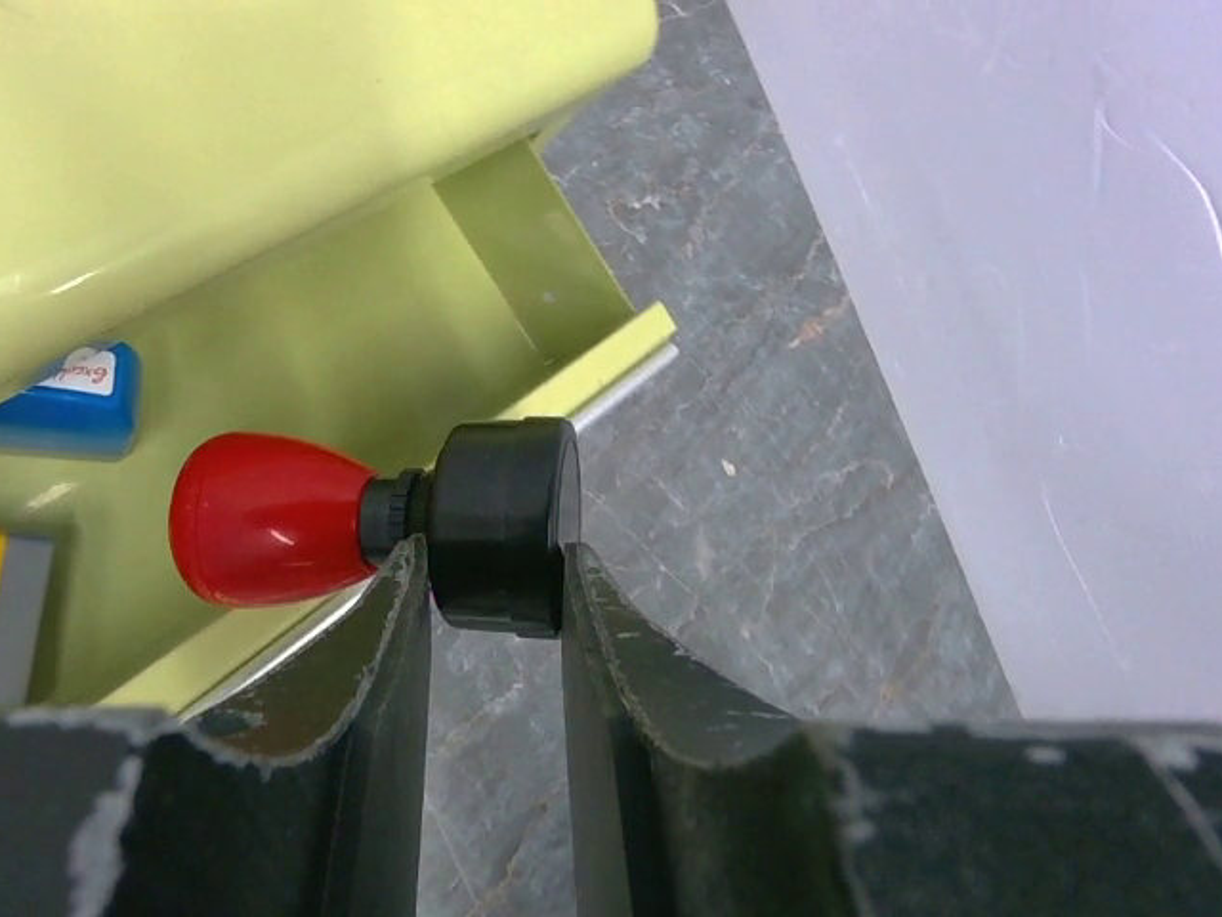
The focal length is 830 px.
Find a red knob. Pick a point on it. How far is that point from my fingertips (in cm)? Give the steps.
Where the fingertips would meet: at (500, 564), depth ≈ 14.9 cm
Red knob: at (270, 491), depth ≈ 15.4 cm
Ahead = object depth - fingertip depth = 15.4 - 14.9 = 0.5 cm
Right of the fingertips ≈ -4.3 cm
Down from the fingertips ≈ -1.3 cm
Total distance = sqrt(ahead^2 + right^2 + down^2) = sqrt(0.5^2 + (-4.3)^2 + (-1.3)^2) = 4.5 cm
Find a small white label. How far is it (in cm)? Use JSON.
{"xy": [84, 377], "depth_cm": 17.7}
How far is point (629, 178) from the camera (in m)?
0.444
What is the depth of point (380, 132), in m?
0.171
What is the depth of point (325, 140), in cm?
16.3
